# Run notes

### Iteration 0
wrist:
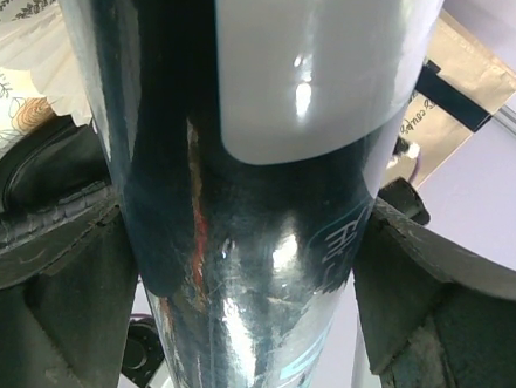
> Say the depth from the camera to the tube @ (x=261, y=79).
7 cm

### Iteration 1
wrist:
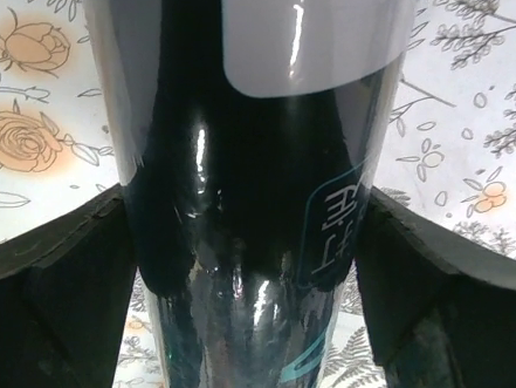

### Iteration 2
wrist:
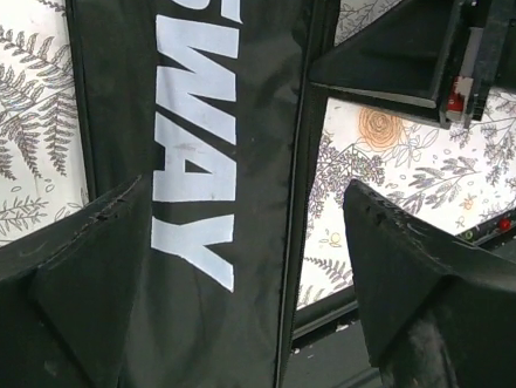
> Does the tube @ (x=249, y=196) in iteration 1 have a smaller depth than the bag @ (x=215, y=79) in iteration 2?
yes
